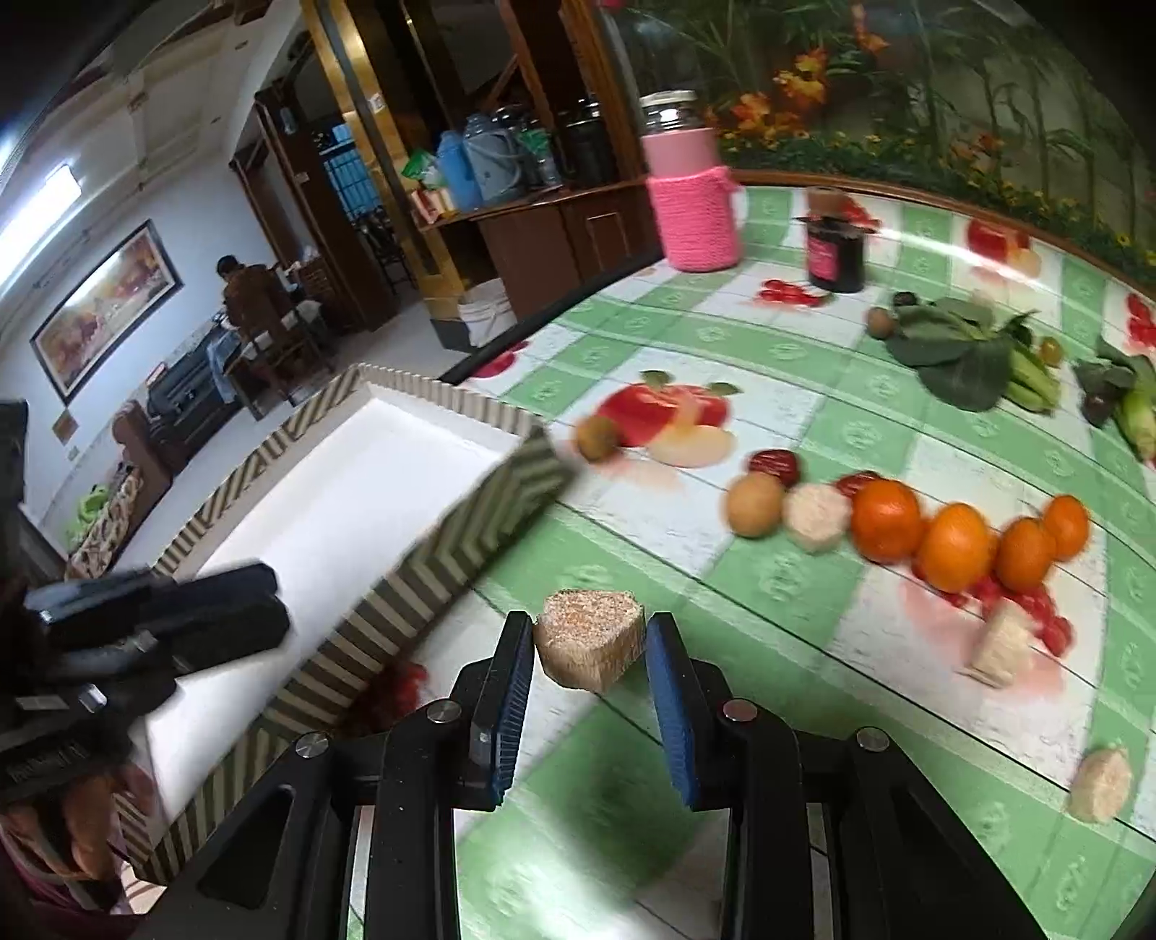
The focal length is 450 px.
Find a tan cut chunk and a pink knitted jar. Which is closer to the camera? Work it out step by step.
Tan cut chunk: pixel (587, 634), depth ≈ 11.5 cm
Pink knitted jar: pixel (692, 207), depth ≈ 32.6 cm
Compare the depths: 11.5 < 32.6
Closer to the camera: tan cut chunk
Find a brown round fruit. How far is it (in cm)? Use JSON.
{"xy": [752, 504], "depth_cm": 16.8}
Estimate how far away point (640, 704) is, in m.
0.15
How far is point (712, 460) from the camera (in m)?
0.21
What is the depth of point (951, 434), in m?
0.18
